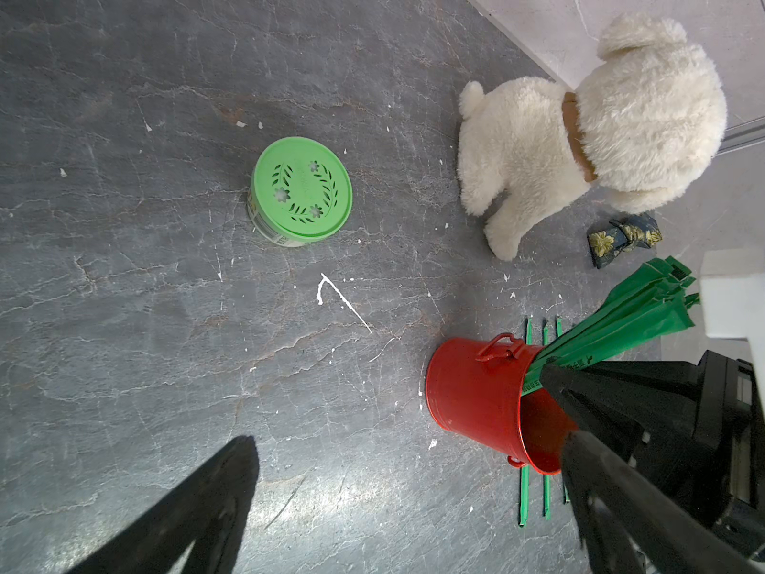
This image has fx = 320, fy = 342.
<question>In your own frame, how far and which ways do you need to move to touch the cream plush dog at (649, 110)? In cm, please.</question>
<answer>Right 19.0cm, up 8.2cm, forward 22.1cm</answer>
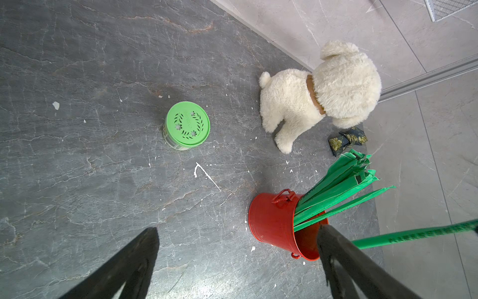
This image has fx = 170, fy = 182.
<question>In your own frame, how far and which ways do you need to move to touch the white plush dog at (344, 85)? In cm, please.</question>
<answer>Right 18.6cm, up 4.0cm, forward 24.2cm</answer>
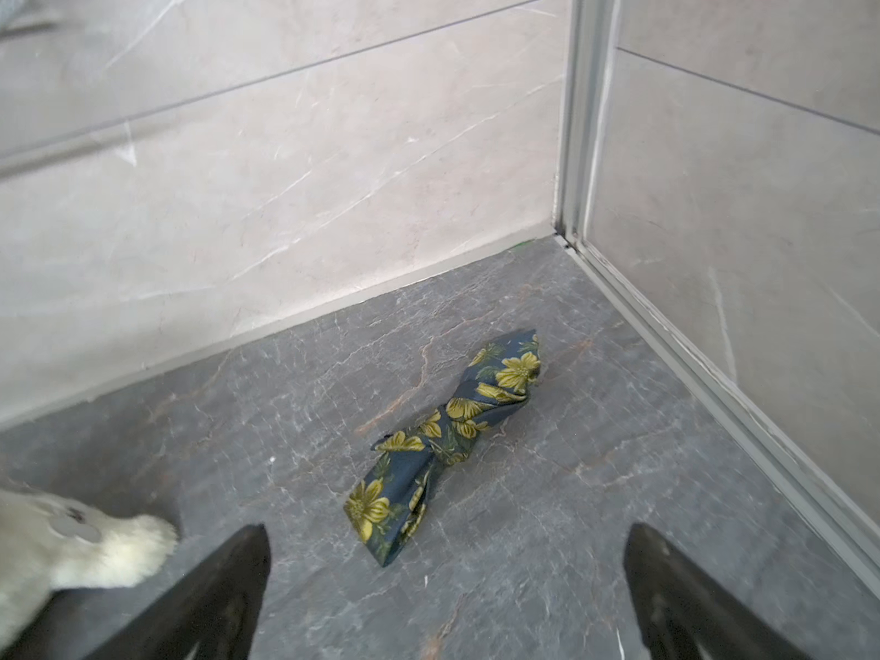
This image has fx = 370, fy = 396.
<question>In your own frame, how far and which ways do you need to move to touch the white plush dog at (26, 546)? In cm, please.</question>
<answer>Left 26.7cm, down 12.7cm, forward 8.5cm</answer>
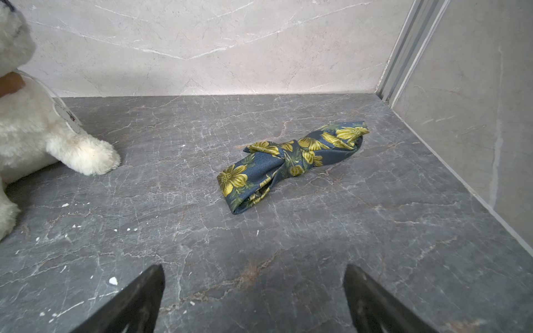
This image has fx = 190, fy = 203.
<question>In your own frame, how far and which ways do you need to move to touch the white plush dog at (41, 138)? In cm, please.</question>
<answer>Left 23.2cm, up 2.5cm, forward 12.7cm</answer>
